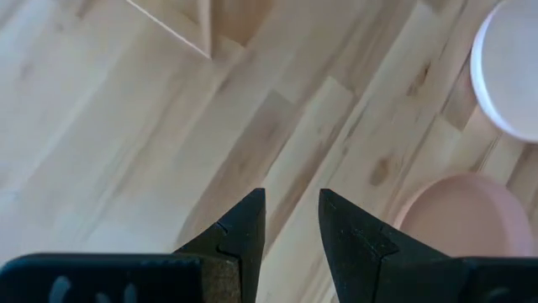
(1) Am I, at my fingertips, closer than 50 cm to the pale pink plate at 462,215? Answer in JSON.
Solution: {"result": true}
